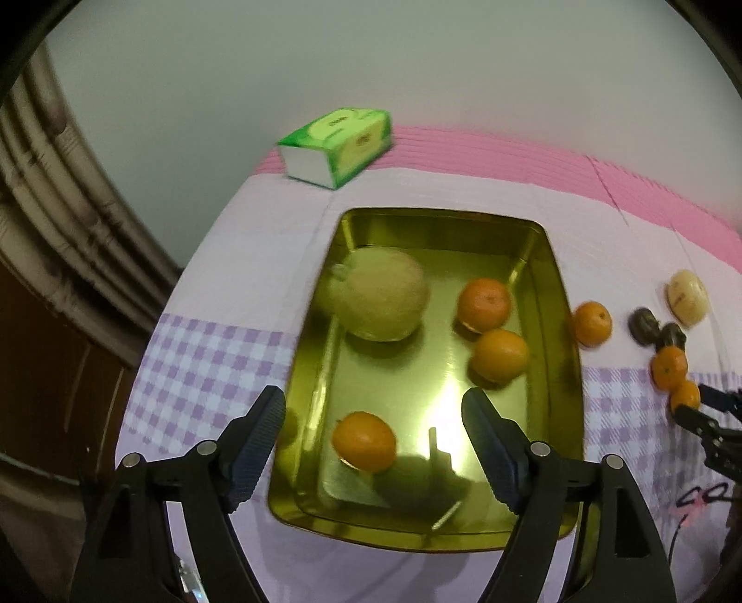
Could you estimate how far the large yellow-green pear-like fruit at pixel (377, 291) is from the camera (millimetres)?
172 mm.

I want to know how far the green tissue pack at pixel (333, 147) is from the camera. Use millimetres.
291 mm.

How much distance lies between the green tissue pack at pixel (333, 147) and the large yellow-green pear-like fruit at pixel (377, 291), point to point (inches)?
8.7 in.

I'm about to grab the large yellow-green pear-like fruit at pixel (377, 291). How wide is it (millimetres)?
67 mm.

